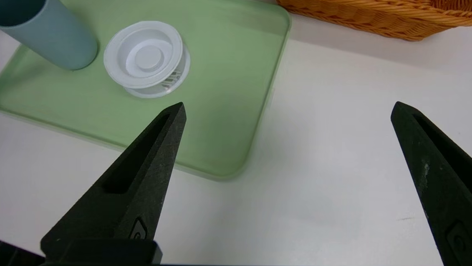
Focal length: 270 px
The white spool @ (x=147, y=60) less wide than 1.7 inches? no
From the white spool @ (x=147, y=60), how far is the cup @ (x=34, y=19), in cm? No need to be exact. 12 centimeters
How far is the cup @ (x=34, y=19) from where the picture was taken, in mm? 296 millimeters
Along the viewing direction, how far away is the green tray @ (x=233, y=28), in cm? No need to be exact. 41 centimeters
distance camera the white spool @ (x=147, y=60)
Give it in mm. 371 millimeters
